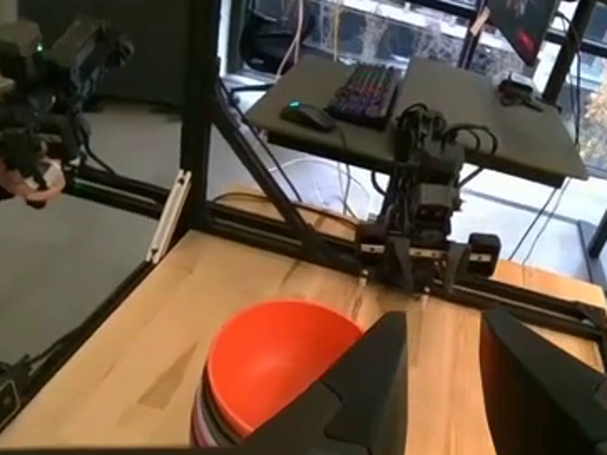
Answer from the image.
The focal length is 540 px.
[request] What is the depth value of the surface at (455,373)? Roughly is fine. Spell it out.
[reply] seventy-five centimetres
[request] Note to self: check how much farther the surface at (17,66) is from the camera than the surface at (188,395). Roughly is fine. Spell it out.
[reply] fifteen centimetres
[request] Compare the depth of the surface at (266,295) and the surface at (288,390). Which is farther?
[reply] the surface at (266,295)
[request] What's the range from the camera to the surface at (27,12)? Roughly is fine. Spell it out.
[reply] three hundred seven centimetres
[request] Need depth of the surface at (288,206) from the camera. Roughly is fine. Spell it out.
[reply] ninety centimetres
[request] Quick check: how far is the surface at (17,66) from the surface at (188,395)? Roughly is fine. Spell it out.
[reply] fifty-one centimetres
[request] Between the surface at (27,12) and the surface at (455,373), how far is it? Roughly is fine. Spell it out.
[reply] three hundred eleven centimetres
